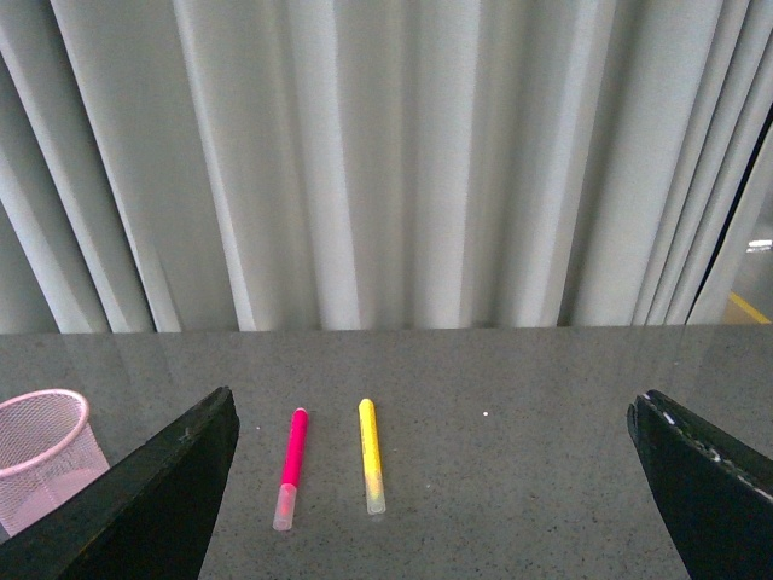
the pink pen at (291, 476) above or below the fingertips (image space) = below
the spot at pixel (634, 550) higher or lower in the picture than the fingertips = lower
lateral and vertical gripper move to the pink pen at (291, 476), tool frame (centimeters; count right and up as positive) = [-9.5, -28.9]
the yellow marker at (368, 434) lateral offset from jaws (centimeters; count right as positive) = -2.7
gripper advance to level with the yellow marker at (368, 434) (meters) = 0.270
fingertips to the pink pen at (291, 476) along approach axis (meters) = 0.217
